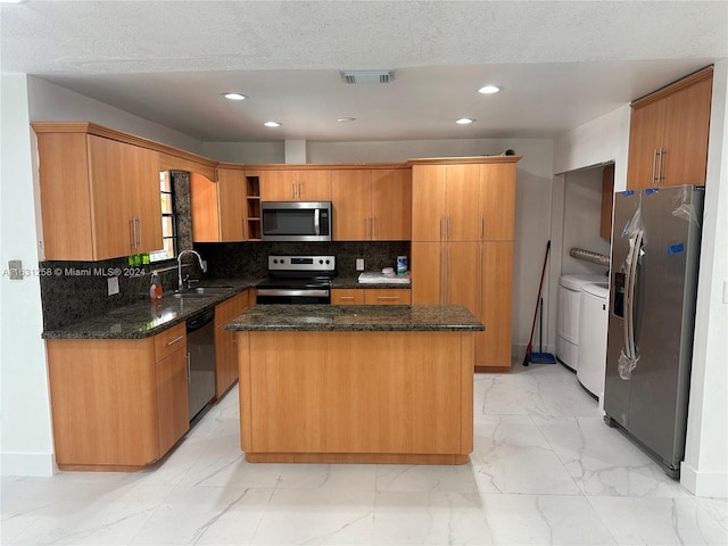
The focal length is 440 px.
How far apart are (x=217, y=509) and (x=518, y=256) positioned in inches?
154

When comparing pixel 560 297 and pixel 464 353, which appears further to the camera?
pixel 560 297

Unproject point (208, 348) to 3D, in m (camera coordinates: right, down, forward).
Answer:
(-1.24, 0.61, 3.51)

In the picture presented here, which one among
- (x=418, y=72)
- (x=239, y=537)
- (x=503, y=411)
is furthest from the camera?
(x=503, y=411)

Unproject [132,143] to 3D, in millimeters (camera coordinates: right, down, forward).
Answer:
(-1586, -884, 3002)

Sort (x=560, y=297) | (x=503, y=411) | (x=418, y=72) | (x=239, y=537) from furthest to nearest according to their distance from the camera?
(x=560, y=297), (x=503, y=411), (x=418, y=72), (x=239, y=537)

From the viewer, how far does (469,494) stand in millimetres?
2500

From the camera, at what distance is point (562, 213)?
4.80 meters

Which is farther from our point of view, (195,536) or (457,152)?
(457,152)

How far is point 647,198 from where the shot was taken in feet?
9.30

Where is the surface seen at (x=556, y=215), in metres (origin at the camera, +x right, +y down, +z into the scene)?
(2.13, -0.63, 4.84)

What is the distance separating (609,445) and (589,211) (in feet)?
8.61

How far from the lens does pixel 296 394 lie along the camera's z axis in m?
2.76

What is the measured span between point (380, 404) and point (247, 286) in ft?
7.31

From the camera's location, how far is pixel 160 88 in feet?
9.52

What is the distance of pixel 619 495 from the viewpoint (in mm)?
2496

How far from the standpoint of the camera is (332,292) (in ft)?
14.8

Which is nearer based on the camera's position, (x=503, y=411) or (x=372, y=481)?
(x=372, y=481)

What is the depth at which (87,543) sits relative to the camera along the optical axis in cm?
212

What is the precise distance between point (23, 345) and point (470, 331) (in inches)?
106

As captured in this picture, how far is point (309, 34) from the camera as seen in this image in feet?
6.02

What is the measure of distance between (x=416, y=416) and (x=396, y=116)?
2457mm

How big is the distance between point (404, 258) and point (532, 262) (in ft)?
4.81
